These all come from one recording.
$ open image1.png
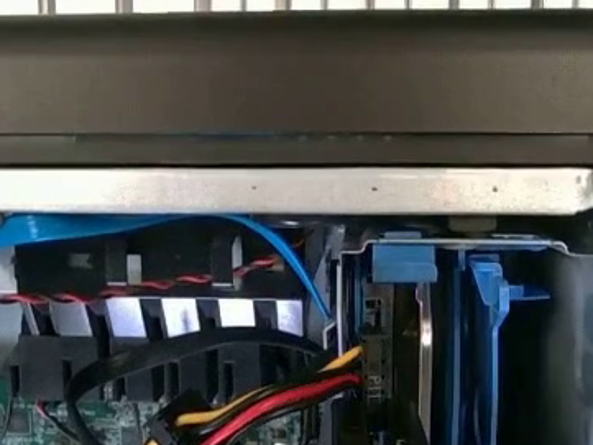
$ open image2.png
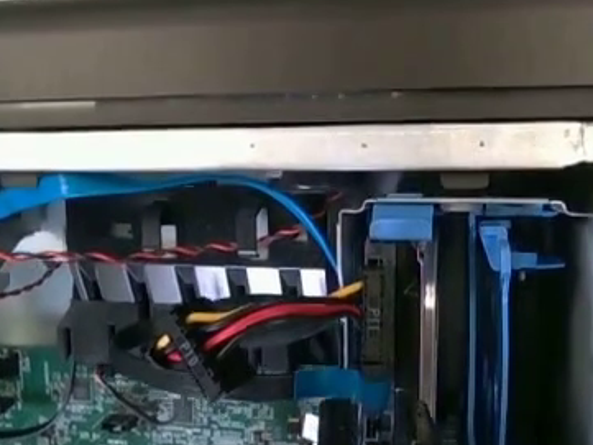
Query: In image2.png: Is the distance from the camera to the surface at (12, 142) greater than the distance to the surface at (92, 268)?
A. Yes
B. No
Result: B. No
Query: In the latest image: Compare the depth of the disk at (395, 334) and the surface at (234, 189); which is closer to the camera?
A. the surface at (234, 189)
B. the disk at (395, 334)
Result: B. the disk at (395, 334)
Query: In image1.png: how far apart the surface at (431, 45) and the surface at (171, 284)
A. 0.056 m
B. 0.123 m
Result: B. 0.123 m
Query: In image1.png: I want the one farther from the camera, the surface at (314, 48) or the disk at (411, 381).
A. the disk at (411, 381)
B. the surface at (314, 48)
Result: A. the disk at (411, 381)
